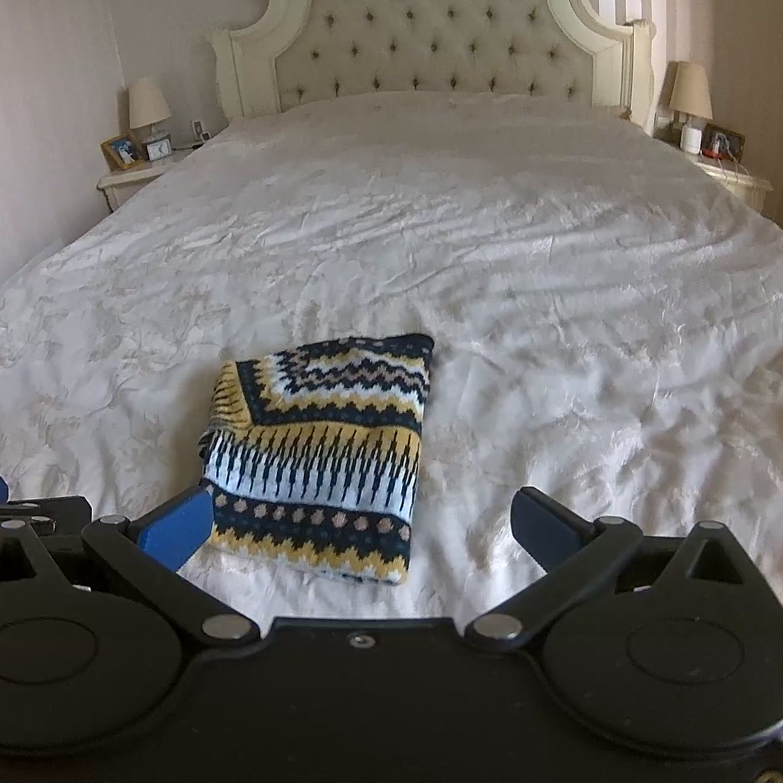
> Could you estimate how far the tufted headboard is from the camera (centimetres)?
127.9
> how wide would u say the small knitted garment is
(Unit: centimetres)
18.1
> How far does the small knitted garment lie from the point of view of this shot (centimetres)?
36.5
